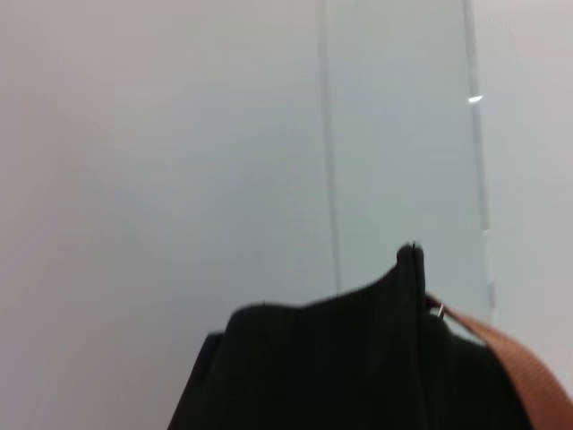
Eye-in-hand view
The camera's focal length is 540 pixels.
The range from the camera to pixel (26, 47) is 423 millimetres.
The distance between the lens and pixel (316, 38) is 665 millimetres.
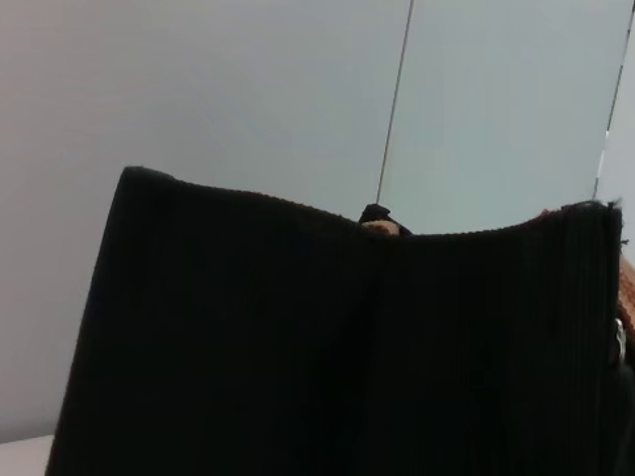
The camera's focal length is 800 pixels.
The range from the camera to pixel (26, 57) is 471 millimetres.
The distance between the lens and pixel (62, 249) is 516 millimetres.
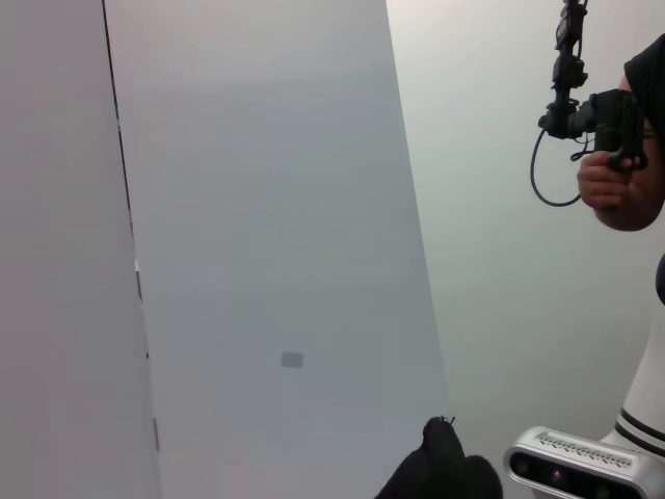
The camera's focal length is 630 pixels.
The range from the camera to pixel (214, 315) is 866 millimetres.
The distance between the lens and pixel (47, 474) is 641 millimetres.
